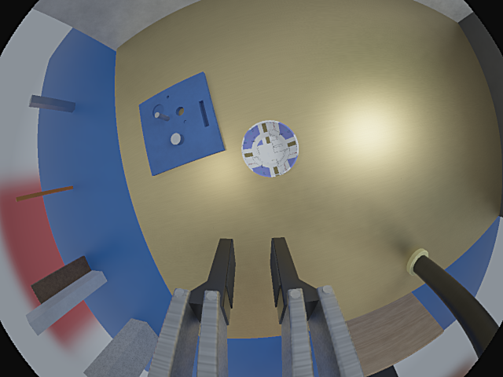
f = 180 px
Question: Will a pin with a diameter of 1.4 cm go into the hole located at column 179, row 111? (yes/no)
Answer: Yes

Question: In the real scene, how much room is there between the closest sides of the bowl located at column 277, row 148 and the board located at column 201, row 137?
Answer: 5.0 cm

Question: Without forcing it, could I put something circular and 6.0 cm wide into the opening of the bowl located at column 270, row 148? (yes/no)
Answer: Yes

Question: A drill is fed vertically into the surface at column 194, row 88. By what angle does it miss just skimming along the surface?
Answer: 90 degrees

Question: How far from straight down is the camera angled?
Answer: 11 degrees

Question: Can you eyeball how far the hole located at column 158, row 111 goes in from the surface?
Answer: 0.6 cm

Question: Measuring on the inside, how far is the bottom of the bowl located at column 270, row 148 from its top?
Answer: 3.9 cm

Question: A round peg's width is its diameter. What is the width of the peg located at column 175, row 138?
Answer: 2.5 cm

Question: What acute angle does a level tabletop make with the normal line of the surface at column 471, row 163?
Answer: 90 degrees

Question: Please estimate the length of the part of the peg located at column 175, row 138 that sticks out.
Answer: 1.8 cm

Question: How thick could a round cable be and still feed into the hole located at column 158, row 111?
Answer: 3.6 cm

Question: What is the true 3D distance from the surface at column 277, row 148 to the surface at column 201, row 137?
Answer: 16.5 cm

